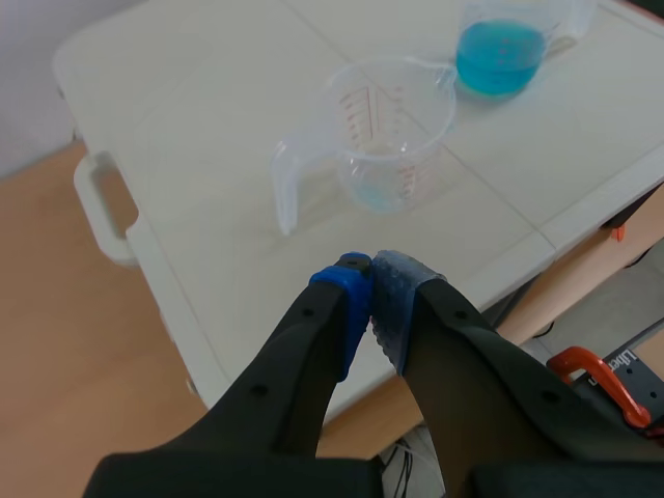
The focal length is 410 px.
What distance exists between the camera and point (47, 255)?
2.098ft

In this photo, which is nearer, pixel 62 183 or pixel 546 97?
pixel 546 97

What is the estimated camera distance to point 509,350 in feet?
0.250

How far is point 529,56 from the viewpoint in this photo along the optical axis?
1.156ft

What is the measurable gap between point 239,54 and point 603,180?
1.253ft

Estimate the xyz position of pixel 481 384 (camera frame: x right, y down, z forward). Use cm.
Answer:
(2.7, 2.3, 7.4)

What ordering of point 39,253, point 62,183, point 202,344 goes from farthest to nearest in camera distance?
point 62,183 → point 39,253 → point 202,344

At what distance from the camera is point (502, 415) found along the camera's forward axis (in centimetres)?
6.8

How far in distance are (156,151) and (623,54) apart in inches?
18.22

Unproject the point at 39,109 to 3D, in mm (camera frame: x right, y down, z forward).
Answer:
(-500, -250, 683)

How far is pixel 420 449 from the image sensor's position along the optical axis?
990 mm

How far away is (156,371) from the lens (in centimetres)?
53.2

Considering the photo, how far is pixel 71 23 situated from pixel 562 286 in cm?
80.7

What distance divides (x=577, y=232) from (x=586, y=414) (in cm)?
29.1

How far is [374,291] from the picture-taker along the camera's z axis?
0.124m

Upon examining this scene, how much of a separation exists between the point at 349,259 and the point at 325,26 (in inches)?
16.67

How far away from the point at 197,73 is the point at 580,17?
1.309 feet

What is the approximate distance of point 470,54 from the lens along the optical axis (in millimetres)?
360

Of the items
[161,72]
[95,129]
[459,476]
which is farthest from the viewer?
[161,72]

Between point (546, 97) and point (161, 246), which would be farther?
point (546, 97)

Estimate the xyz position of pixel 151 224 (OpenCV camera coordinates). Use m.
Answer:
(-0.155, -0.027, 0.344)

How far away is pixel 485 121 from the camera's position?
371 millimetres

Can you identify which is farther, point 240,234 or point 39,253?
point 39,253
